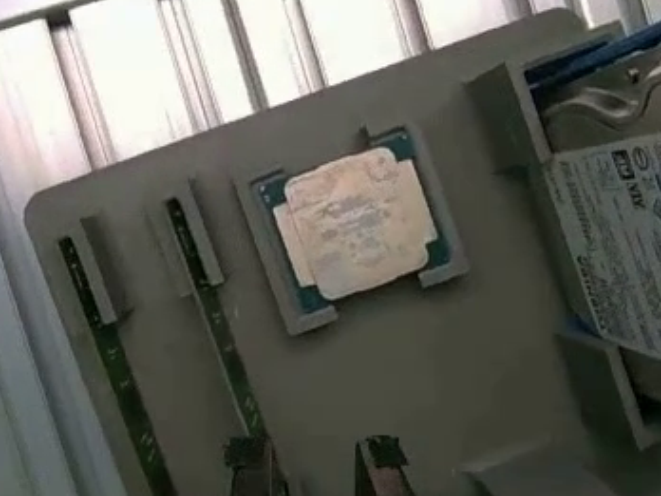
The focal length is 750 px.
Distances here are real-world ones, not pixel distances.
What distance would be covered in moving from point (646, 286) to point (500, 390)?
8.0 cm

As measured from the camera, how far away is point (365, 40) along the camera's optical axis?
0.266 meters

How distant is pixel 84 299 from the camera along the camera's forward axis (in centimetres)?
23.4

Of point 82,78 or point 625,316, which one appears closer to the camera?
point 625,316

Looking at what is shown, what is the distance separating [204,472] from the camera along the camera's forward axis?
0.259 meters

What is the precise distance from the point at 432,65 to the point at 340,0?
4.0 centimetres

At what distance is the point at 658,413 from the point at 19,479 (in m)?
0.215

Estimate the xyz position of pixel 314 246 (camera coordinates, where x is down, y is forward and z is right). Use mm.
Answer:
(-1, 247, -6)

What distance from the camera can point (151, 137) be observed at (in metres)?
0.259

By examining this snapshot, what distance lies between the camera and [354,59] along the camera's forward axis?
26.6 centimetres

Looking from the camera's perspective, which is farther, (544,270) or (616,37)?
(544,270)

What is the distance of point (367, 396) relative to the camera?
0.264m

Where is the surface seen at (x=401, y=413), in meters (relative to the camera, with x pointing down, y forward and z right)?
(0.058, 0.266, 0.025)

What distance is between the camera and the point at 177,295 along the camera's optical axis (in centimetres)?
25.6

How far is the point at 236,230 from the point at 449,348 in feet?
0.279

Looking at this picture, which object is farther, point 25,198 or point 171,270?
point 25,198

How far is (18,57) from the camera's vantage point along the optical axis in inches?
10.03

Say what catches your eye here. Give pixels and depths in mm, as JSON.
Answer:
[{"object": "square silver processor", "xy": [359, 225], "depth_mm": 248}, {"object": "grey holder tray", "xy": [468, 394], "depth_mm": 268}]
